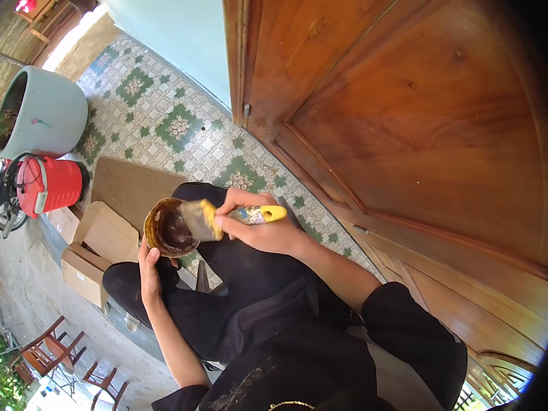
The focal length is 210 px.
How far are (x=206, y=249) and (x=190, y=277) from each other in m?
0.589

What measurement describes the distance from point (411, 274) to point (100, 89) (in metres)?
1.813

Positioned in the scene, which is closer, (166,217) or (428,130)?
(428,130)

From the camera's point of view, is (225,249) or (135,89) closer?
(225,249)

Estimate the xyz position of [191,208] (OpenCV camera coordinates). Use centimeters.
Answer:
(-13.9, 0.5, 33.7)

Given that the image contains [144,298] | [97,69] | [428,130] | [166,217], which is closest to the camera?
[428,130]

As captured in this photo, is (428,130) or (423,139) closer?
(428,130)

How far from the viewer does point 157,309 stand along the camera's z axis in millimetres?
367

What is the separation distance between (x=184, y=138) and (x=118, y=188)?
437mm

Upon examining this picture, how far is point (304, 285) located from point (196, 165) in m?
0.757

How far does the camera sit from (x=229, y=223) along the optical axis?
0.942 feet

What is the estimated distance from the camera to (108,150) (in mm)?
846

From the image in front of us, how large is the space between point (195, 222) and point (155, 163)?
74.0 cm

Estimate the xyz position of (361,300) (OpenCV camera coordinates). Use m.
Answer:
(0.184, 0.191, 0.373)

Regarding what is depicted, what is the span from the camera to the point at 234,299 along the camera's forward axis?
1.511ft

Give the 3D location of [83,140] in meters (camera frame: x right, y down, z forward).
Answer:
(-1.094, -0.398, 0.799)

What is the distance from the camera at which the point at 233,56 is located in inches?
13.80

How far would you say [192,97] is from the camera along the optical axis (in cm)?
88.1

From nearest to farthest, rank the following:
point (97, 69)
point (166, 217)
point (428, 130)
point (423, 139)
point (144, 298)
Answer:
point (428, 130), point (423, 139), point (144, 298), point (166, 217), point (97, 69)

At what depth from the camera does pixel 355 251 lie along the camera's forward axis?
1124 mm

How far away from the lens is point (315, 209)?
1.050 metres

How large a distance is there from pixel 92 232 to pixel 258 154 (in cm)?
102.3

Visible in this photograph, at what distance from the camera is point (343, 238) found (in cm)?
109.2
